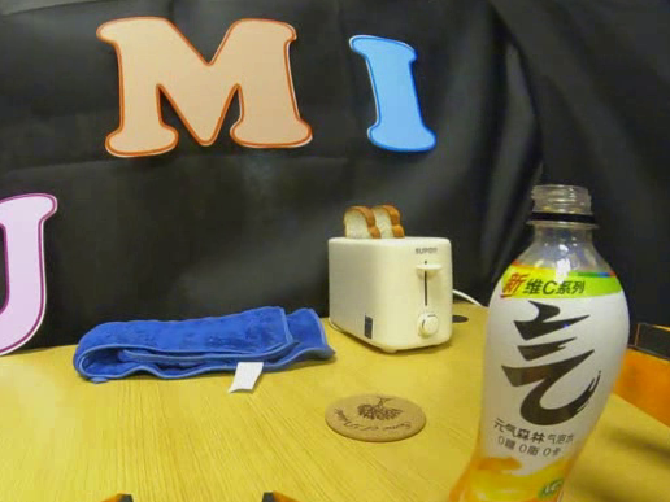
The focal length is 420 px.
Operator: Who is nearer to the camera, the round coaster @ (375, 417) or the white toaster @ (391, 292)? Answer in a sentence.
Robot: The round coaster is closer to the camera.
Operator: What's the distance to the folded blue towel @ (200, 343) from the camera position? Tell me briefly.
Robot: Estimated at 51.9 centimeters.
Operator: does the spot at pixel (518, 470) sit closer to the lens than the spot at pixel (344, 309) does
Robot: yes
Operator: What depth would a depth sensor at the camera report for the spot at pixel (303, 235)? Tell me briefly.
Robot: Looks like 79.3 centimeters.
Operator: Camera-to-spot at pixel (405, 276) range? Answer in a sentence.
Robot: It's about 56.5 centimeters away.
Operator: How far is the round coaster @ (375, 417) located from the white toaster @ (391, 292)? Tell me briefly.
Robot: Roughly 23.7 centimeters.
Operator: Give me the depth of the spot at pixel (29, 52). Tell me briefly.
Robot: Somewhere near 54.3 centimeters.
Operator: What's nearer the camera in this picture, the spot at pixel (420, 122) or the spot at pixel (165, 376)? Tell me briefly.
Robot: Closer: the spot at pixel (165, 376)
